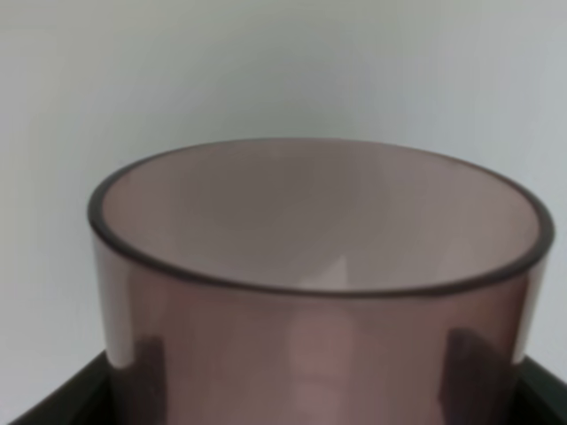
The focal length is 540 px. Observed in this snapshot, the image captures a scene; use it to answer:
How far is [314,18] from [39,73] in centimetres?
8.7

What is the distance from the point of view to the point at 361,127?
162 millimetres

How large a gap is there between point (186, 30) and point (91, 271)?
8.6cm

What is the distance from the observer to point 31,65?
0.170 meters

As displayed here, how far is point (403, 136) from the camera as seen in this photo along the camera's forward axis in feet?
0.530

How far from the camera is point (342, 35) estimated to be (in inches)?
6.17

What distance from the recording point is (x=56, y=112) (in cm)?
17.2

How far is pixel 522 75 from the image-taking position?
0.154m

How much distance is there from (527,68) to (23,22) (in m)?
0.150

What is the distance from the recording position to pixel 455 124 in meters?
0.159

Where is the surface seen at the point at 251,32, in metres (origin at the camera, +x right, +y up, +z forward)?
(-0.009, 0.052, 0.160)

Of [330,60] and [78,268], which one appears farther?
[78,268]

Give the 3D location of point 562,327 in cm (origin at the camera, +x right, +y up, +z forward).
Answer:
(8.7, -3.7, 17.0)

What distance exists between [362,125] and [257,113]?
0.032 meters

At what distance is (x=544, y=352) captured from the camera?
17.3 cm

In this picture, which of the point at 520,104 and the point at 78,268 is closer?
the point at 520,104

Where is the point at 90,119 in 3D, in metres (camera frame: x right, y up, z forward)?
(-0.060, 0.028, 0.172)

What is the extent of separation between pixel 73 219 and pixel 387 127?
10.6 centimetres

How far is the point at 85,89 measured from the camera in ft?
0.556

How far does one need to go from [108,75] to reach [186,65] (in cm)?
2.5
